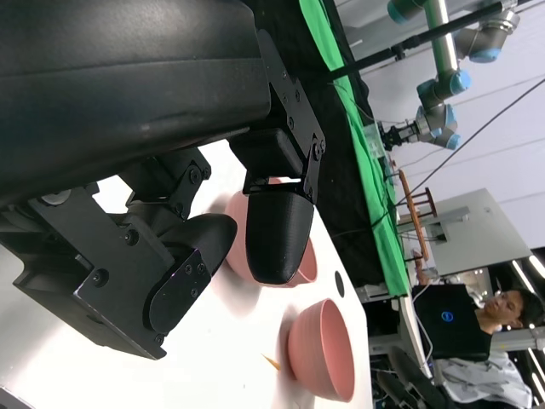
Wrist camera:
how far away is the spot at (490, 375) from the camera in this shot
1.932 meters.
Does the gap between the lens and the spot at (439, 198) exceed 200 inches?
No.
